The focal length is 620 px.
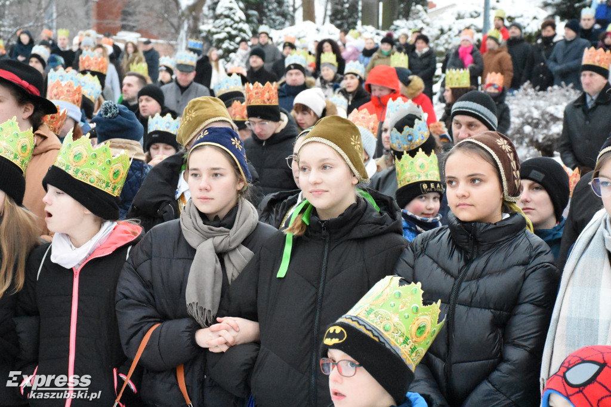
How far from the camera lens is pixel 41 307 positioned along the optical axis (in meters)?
3.44

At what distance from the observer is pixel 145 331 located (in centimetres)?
320

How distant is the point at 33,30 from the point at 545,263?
94.6 feet

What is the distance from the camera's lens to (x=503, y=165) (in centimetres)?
296

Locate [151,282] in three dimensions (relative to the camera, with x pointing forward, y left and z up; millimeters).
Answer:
(3352, 831, -426)

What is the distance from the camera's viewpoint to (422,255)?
9.80 feet

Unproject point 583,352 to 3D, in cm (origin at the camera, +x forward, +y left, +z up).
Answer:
(195, -87, -47)

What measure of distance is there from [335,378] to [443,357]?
0.61 metres

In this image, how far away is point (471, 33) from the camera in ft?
49.9

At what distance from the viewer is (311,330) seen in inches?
120

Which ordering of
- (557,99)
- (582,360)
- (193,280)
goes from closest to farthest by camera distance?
(582,360), (193,280), (557,99)

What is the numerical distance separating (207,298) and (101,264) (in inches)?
28.6

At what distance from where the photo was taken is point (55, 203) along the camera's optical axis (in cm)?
351

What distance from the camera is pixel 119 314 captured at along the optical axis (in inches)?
129

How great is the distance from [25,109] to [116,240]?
1.54 m

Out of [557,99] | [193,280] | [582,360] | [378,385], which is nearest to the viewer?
[582,360]

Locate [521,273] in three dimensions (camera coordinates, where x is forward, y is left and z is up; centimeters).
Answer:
(271, -94, -30)

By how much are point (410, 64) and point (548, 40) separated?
3507 millimetres

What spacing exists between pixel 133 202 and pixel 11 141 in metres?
1.05

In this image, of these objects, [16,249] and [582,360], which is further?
[16,249]

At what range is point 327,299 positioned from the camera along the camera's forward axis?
3.06m

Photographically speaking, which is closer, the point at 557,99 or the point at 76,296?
the point at 76,296
